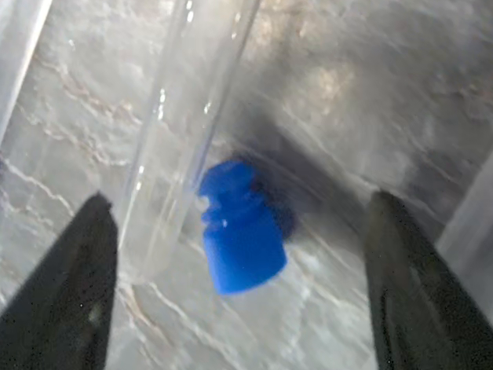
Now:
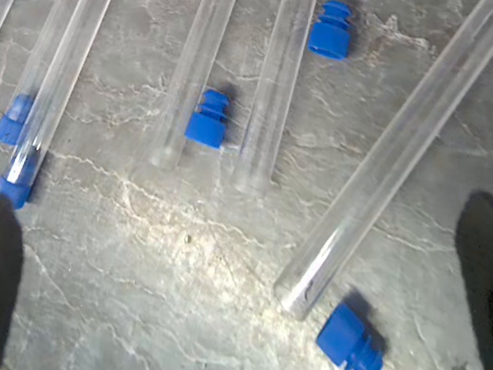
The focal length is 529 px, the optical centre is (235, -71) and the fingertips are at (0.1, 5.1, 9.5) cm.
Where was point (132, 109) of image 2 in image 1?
[127, 147]
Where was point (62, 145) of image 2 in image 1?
[18, 158]
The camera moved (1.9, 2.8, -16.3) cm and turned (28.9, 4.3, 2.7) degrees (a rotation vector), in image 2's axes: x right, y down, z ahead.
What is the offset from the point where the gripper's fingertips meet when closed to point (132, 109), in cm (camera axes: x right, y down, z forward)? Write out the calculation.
Match in image 1: (127, 147)
Lens distortion: small
With the camera's turn undone = (127, 147) rotated by (-28.9, -4.3, -2.7) degrees = (44, 613)
Disparity in y = 613 − 109 = 504 px
Pixels from centre = 613 − (-71) = 684 px
Depth = (focal length × move down − pixels from centre × move ahead) ÷ disparity = (529 × 2.8 − 684 × (-16.3)) ÷ 504 = (1481.2 − (-11149.2)) ÷ 504 = 12630.4 ÷ 504 = 25.1 cm
Right of the camera ≈ -4.9 cm
Down from the camera ≈ 7.9 cm
From the fingertips = (right, down, depth) − fingertips = (-4.9, 7.9, 25.1) − (0.1, 5.1, 9.5) = (-5.0, 2.8, 15.6) cm
If I closed now, would that point be between the fingertips? no
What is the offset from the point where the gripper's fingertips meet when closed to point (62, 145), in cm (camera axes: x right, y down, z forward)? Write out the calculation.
Match in image 1: (18, 158)
Lens distortion: small
With the camera's turn undone = (18, 158) rotated by (-28.9, -4.3, -2.7) degrees = (-135, 662)
Disparity in y = 662 − 145 = 517 px
Pixels from centre = 662 − (-71) = 733 px
Depth = (focal length × move down − pixels from centre × move ahead) ÷ disparity = (529 × 2.8 − 733 × (-16.3)) ÷ 517 = (1481.2 − (-11947.9)) ÷ 517 = 13429.1 ÷ 517 = 26.0 cm
Right of the camera ≈ -8.5 cm
Down from the camera ≈ 9.9 cm
From the fingertips = (right, down, depth) − fingertips = (-8.5, 9.9, 26.0) − (0.1, 5.1, 9.5) = (-8.6, 4.8, 16.5) cm
If I closed now, would that point be between the fingertips? no
